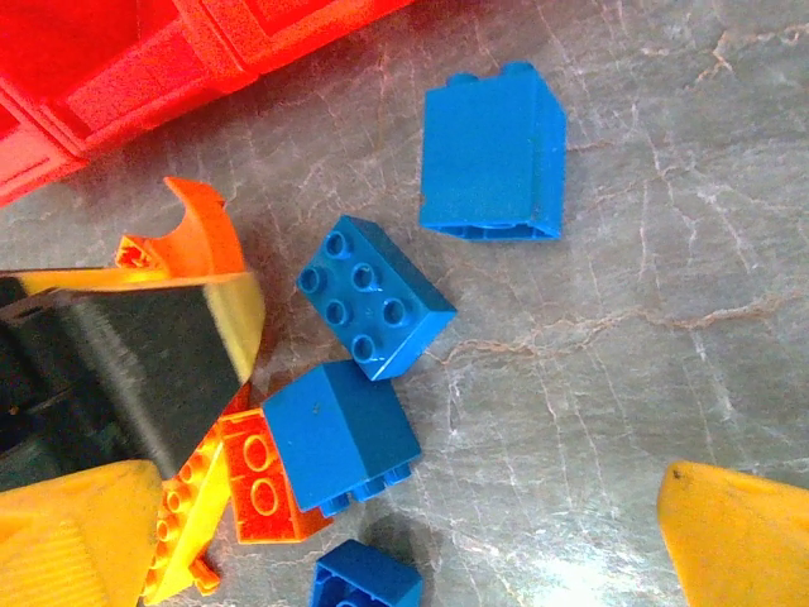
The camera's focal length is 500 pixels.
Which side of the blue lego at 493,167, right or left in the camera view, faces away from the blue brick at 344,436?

Right.

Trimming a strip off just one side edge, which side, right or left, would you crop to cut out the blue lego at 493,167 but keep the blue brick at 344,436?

Right.

